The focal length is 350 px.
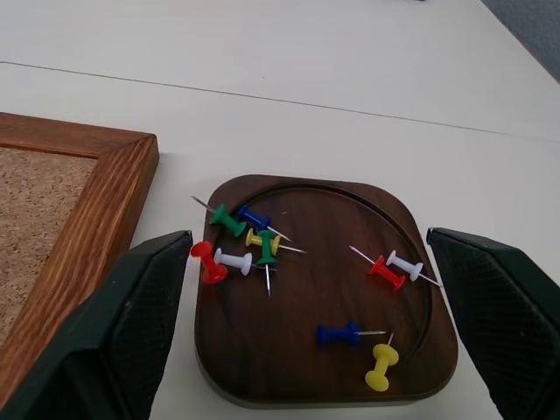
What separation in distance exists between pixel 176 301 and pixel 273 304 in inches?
2.12

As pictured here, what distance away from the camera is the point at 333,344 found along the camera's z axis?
13.1 centimetres

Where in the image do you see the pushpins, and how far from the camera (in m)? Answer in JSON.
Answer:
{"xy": [255, 237], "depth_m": 0.153}

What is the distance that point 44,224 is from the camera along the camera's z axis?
0.423ft

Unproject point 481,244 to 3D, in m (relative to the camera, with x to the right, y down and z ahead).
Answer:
(0.048, 0.008, 0.080)

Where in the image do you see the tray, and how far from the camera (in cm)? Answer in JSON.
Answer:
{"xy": [409, 302], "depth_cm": 14.7}

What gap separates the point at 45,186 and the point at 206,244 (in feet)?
0.233

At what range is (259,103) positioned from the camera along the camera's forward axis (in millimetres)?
221

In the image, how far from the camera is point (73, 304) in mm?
110

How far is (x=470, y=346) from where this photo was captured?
0.276 ft

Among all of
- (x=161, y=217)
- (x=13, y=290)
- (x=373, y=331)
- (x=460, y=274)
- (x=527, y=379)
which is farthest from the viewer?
(x=161, y=217)

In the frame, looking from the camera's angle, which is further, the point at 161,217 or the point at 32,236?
the point at 161,217

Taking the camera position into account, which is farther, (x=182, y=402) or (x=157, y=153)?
(x=157, y=153)

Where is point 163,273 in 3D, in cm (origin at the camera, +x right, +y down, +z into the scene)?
(-2.6, 1.5, 7.9)

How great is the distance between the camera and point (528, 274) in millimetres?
69

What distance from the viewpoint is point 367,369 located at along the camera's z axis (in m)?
0.126

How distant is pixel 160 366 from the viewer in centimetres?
7.7

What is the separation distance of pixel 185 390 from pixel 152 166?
10.1cm

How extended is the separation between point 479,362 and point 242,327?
7.8cm
